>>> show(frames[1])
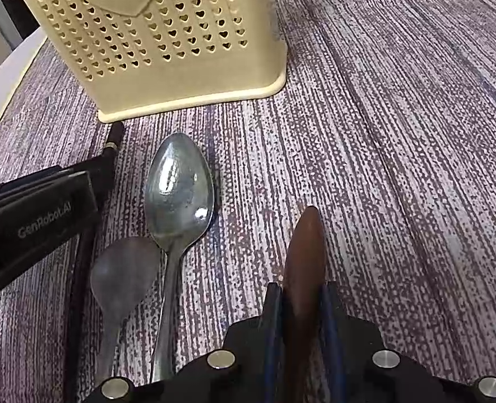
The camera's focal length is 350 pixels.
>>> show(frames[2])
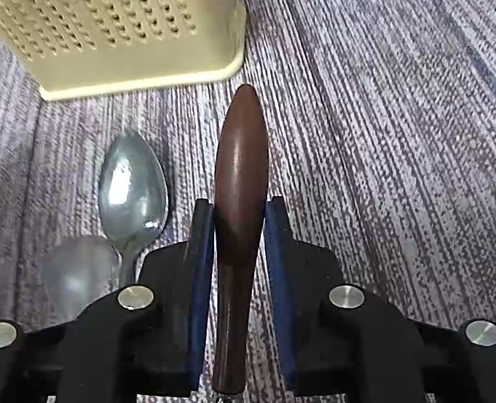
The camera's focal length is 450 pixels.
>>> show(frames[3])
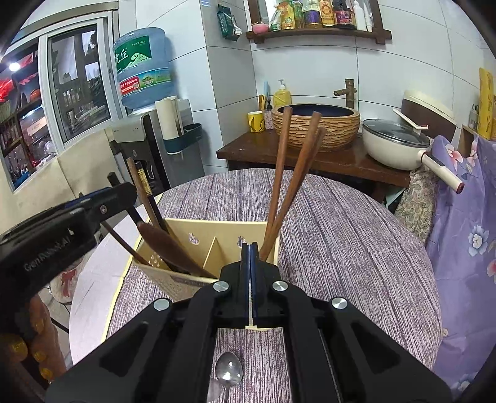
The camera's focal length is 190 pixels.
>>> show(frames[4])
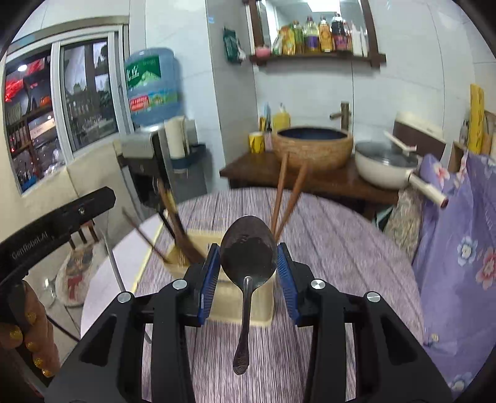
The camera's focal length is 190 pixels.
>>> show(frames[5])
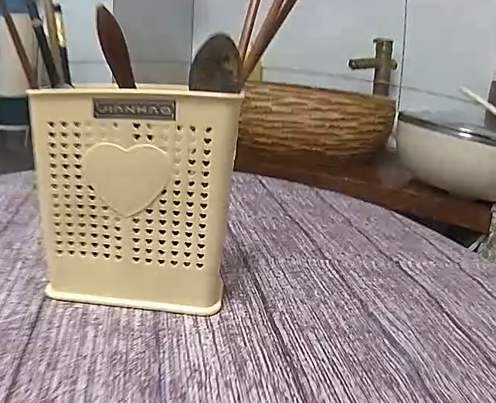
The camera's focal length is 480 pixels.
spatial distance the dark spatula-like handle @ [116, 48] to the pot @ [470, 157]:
26.0 inches
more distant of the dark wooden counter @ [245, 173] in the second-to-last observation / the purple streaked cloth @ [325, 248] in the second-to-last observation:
the dark wooden counter
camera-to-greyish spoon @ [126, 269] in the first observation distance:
6.2 inches
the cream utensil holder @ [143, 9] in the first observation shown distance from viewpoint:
6.0 inches
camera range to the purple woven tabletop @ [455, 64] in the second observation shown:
8.1 inches
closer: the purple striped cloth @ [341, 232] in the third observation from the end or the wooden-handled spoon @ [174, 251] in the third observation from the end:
the wooden-handled spoon
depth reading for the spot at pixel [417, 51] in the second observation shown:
8.5 inches
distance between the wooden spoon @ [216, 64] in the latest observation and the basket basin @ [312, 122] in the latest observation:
23.2 inches
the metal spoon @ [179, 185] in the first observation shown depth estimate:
6.1 inches
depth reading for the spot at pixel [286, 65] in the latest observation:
50.6 inches
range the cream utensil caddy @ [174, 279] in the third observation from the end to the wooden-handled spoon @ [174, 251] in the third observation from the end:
1.7 inches
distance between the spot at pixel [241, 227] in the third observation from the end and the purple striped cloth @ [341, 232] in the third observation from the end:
10.2 inches
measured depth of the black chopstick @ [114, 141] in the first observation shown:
8.2 inches
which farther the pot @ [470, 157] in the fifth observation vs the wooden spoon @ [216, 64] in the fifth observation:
the pot
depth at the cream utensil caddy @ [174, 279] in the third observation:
6.2 inches
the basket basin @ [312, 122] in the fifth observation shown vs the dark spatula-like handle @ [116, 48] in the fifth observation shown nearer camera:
the dark spatula-like handle
